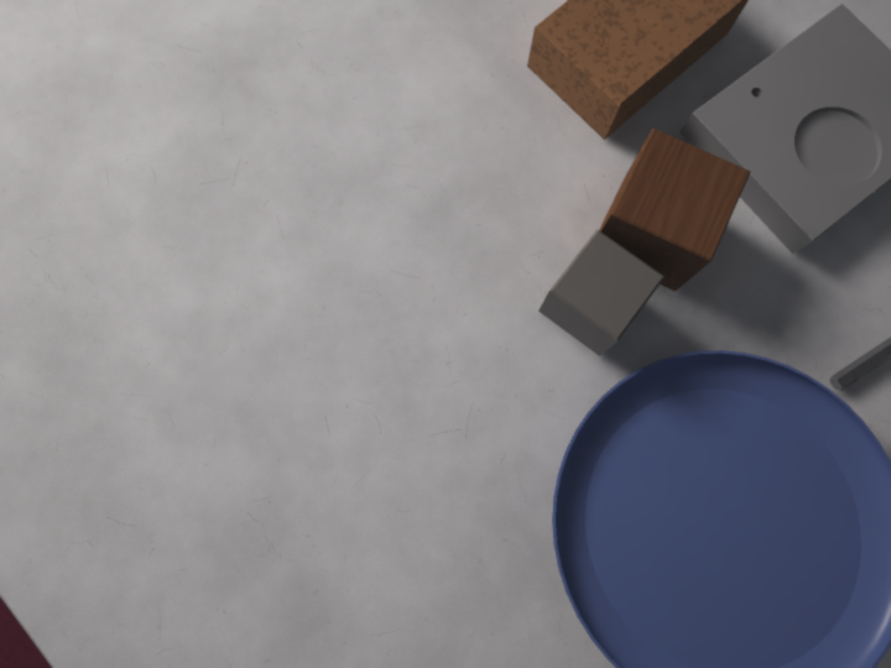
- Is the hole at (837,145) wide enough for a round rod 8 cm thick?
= nope
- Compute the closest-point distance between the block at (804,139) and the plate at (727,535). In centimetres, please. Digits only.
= 7
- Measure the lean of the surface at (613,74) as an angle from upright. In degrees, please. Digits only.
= 90
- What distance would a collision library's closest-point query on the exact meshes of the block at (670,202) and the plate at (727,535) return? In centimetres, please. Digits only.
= 4
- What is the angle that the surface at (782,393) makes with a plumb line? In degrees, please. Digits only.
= 70
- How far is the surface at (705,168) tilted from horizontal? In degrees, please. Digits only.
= 0
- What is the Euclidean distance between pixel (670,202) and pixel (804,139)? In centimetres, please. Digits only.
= 11
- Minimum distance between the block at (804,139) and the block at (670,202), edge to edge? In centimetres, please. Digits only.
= 2
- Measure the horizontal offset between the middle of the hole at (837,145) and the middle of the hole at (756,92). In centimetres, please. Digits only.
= 5
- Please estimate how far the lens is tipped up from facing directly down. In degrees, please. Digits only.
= 13
